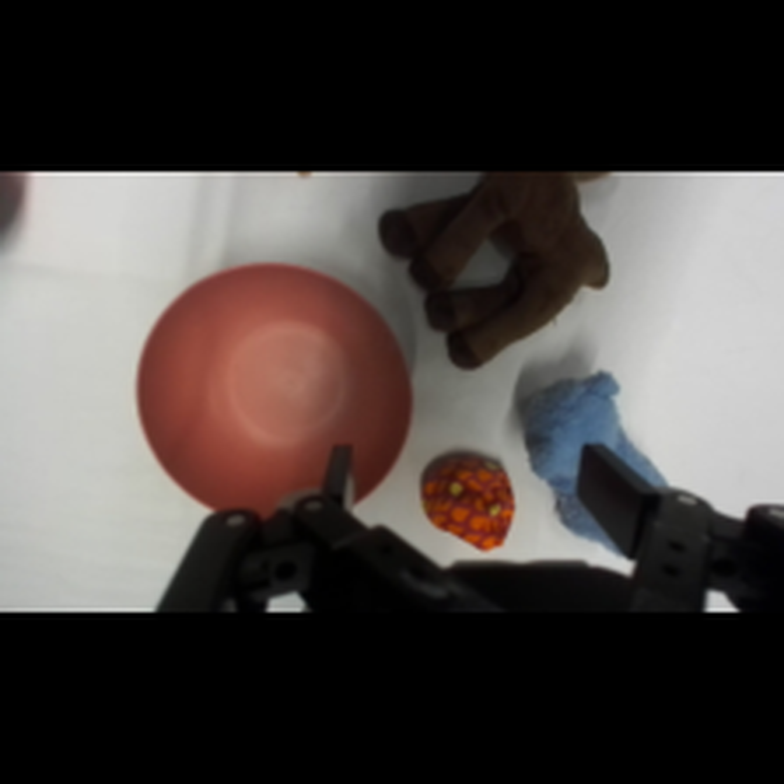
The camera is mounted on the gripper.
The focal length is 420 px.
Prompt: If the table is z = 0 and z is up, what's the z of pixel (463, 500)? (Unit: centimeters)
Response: Its height is 5.1 centimeters.

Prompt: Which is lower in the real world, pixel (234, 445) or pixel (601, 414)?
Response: Pixel (234, 445) is lower.

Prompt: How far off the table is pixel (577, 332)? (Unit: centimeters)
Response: It's 0.0 centimeters up.

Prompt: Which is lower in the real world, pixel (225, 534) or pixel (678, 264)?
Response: It's pixel (678, 264).

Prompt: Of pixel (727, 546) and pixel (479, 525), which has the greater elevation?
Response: It's pixel (727, 546).

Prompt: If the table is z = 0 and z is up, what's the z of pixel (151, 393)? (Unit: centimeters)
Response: Its height is 5.5 centimeters.

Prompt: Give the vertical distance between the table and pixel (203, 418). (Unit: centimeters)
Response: It's 2.2 centimeters up.

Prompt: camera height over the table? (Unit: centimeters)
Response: It's 33.0 centimeters up.

